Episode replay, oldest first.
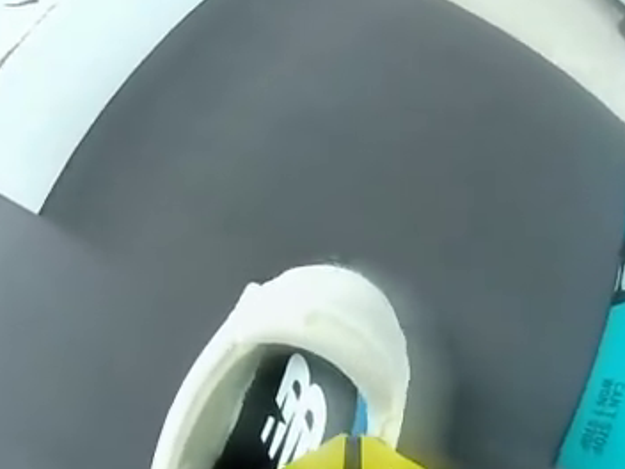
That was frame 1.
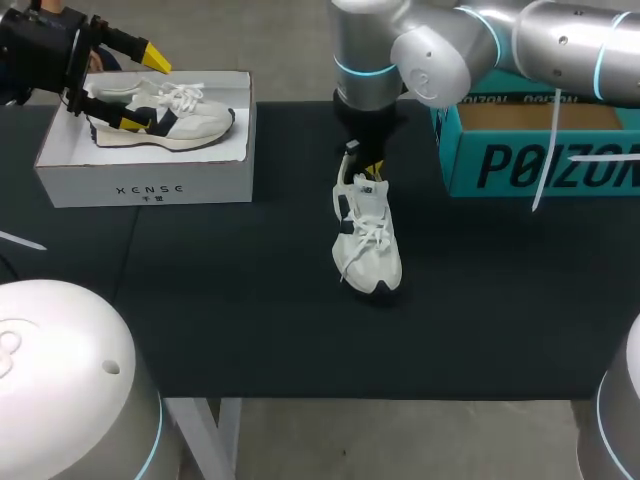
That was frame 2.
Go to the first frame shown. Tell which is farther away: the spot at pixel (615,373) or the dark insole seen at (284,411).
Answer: the spot at pixel (615,373)
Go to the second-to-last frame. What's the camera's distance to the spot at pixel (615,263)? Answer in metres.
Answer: 0.210 m
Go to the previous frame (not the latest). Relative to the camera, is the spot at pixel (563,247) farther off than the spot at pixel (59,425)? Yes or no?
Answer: yes
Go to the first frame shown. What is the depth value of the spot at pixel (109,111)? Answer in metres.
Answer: 0.228 m
